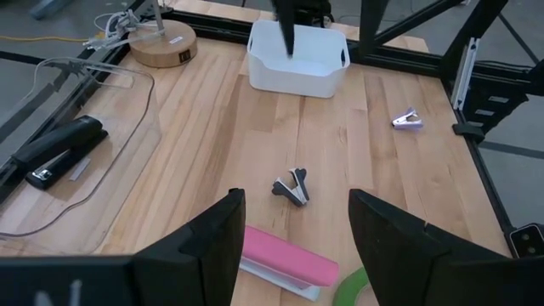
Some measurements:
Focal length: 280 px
What vertical direction in the picture is the green tape from the dark stapler remover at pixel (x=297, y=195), up or down? Return JSON.
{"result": "down"}
Is a gripper opening of 10 cm wide enough to fit around the black stapler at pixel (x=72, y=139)? Return JSON.
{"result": true}
In comparison to the white bin at pixel (x=307, y=75), how is the green tape placed relative to the camera: closer or farther? Return JSON.
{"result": "closer"}
